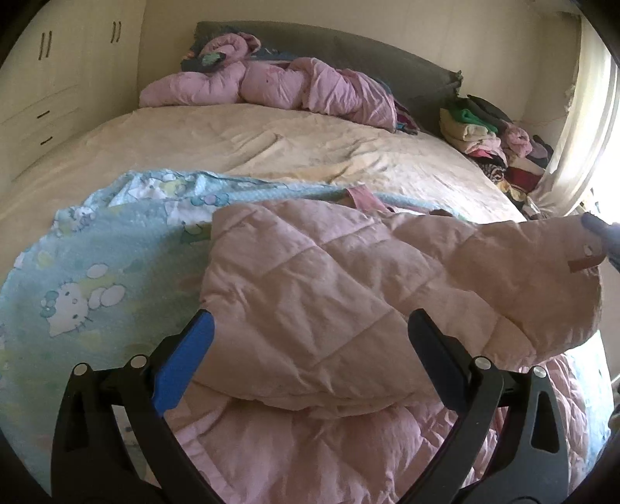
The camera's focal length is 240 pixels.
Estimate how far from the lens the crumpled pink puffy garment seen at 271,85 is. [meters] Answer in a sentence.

In camera coordinates, the crumpled pink puffy garment seen at 271,85 has a depth of 0.945 meters.

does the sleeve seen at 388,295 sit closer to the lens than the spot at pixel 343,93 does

yes

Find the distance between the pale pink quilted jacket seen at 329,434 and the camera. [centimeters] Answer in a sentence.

The pale pink quilted jacket seen at 329,434 is at a depth of 12.5 centimeters.

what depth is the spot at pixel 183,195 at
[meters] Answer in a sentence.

Looking through the camera, the spot at pixel 183,195 is about 0.338 meters away.

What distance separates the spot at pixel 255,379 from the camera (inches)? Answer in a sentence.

From the lens, the spot at pixel 255,379 is about 4.9 inches away.

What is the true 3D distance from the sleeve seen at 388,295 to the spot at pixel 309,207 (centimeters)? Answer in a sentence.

A string stretched from the sleeve seen at 388,295 to the spot at pixel 309,207 would measure 11.0 centimeters.

